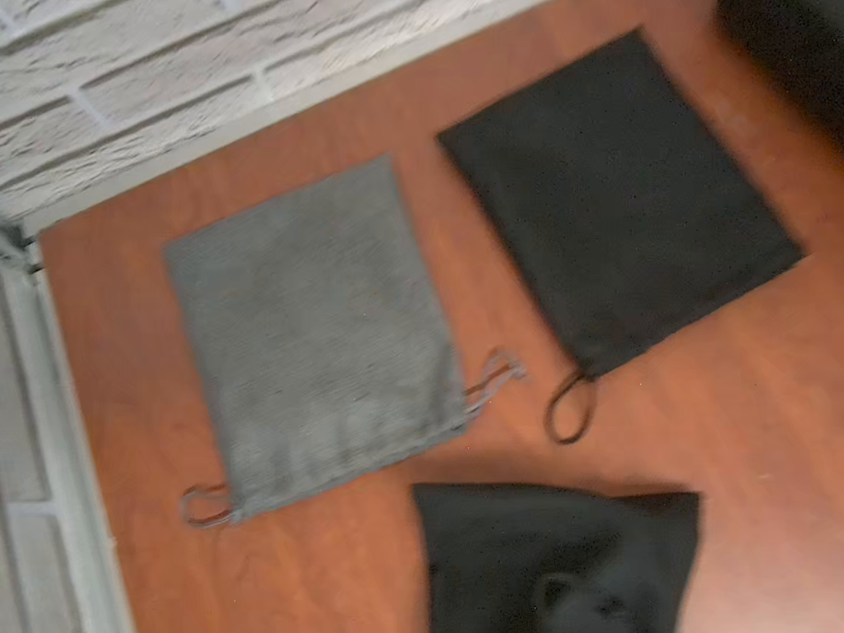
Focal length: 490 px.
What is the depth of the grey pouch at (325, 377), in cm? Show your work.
True size ≈ 24.1 cm
Endpoints: (257, 206), (364, 473)
Size in pixels = √((364 - 257)² + (473 - 206)²) = 288 px
Distance = focal length · true size / size in pixels = 490 · 24.1 / 288 = 41.0 cm
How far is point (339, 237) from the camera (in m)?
0.412
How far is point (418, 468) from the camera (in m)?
0.376
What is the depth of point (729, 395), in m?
0.371
